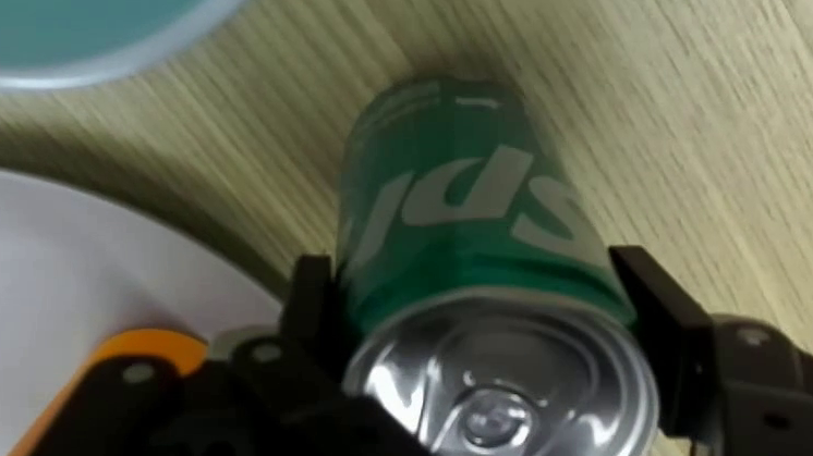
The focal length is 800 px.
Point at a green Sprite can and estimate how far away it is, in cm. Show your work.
Position in the image: (501, 362)
Opposite edges: (338, 284), (612, 268)
Apparent size = √((612 - 338)² + (284 - 268)²) = 274 px
Actual size ≈ 4.8 cm
Depth = focal length × actual size / apparent size = 800 × 4.8 / 274 = 14.0 cm
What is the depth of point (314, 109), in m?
0.22
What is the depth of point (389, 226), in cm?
14.8
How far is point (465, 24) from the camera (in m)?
0.21
